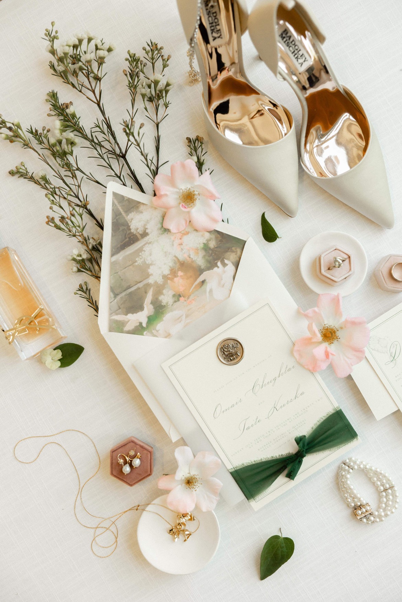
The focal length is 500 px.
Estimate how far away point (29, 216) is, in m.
0.539
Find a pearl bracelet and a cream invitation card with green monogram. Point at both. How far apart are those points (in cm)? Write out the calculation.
Pearl bracelet: at (359, 501), depth ≈ 52.1 cm
Cream invitation card with green monogram: at (259, 403), depth ≈ 50.9 cm
Gap across the image ≈ 14.9 cm
Depth gap = 52.1 - 50.9 = 1.2 cm
Distance = √(gap across the image² + depth gap²) = √(14.9² + 1.2²) = 14.9 cm
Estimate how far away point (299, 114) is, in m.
0.533
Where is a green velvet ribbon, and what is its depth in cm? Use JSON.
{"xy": [293, 461], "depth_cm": 50.5}
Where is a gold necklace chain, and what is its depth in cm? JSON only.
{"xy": [107, 520], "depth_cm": 53.9}
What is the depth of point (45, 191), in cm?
54.1
